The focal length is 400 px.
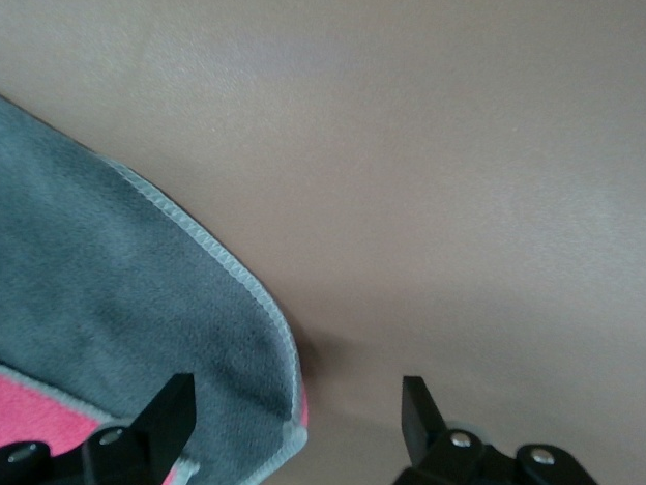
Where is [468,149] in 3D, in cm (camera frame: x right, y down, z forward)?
(6.1, -3.9, 16.6)

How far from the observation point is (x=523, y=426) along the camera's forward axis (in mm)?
182

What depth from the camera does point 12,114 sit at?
16.0 cm

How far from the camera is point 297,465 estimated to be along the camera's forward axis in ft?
0.602

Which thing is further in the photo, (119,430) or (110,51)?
(110,51)

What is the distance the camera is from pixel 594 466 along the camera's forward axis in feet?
0.606

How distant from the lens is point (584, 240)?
17.1 centimetres

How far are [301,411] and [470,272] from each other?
0.097 m

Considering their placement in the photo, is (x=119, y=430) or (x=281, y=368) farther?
(x=281, y=368)

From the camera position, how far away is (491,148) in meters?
0.166

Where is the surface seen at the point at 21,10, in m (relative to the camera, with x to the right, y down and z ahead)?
(-0.117, -0.090, 0.157)

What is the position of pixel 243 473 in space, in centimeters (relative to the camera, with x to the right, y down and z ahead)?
(-3.6, 10.6, 18.2)

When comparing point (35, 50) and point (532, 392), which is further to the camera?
point (532, 392)

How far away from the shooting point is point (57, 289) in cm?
17.1

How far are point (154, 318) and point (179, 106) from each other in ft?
0.295

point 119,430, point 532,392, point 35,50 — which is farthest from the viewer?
point 532,392

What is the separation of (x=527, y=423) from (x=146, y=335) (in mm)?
177

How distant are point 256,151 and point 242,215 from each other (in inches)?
1.05

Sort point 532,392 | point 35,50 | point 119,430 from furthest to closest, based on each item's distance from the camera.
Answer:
point 532,392
point 35,50
point 119,430

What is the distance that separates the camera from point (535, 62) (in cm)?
16.1

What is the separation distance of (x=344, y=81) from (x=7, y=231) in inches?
6.02

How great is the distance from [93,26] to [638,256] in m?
0.247

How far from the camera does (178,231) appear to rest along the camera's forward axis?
0.553 feet
